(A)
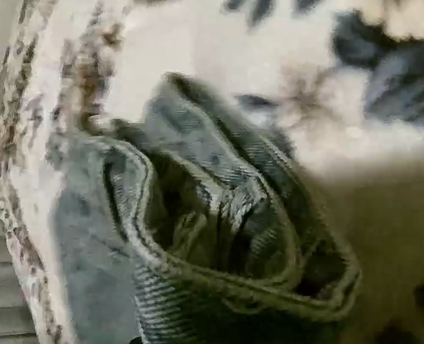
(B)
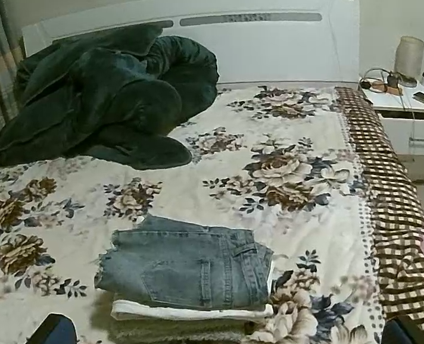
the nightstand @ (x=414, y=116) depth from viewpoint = 1543 mm.
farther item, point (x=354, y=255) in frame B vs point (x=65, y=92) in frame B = Point (x=65, y=92) in frame B.
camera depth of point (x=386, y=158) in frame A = 123 mm.
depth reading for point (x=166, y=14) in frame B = 1733 mm.
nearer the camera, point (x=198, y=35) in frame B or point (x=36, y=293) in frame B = Point (x=36, y=293) in frame B.
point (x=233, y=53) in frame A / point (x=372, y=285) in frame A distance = 136 mm.
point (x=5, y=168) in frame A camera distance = 746 mm.
